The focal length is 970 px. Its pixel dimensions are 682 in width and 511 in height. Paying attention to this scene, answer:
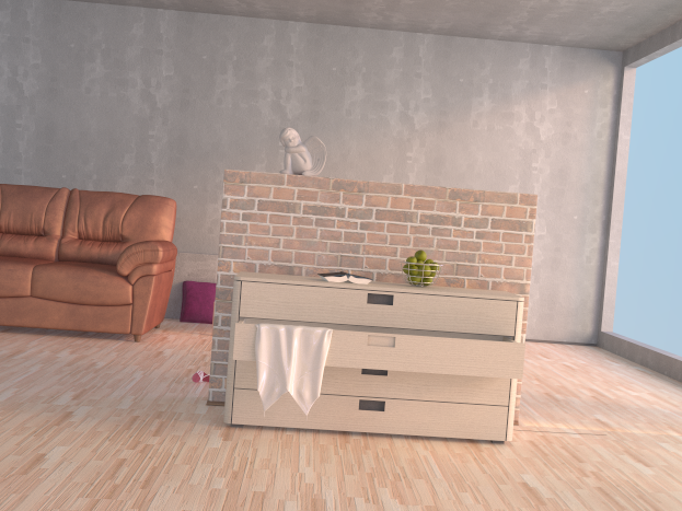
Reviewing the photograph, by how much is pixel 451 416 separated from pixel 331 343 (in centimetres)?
63

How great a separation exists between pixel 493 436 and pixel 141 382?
1.83 meters

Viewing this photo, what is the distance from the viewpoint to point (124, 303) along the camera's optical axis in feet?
20.4

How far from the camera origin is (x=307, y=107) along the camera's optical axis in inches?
314

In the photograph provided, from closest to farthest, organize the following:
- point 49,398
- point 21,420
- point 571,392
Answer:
point 21,420, point 49,398, point 571,392

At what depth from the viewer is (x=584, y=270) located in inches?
318

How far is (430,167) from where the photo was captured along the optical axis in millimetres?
8011

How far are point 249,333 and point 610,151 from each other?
206 inches

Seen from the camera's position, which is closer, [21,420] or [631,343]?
[21,420]

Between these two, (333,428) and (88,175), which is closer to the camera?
(333,428)

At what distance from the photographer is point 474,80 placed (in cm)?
800

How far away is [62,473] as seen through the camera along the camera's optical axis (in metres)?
3.08

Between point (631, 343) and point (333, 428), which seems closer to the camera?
point (333, 428)

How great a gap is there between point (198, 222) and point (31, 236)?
1.50 metres

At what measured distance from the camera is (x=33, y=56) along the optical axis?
25.9 ft

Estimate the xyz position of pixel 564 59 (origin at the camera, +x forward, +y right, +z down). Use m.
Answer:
(8.02, 1.85, -1.62)

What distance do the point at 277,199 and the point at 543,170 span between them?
4.22 meters

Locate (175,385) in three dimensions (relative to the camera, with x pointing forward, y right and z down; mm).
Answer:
(4788, -811, 640)

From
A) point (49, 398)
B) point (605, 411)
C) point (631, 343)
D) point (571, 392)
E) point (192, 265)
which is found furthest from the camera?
point (192, 265)

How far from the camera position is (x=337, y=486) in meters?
3.15

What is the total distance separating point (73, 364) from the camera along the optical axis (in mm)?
5193

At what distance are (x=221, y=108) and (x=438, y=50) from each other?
6.02ft

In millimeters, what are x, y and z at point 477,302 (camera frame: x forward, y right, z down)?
(3923, 556, 191)
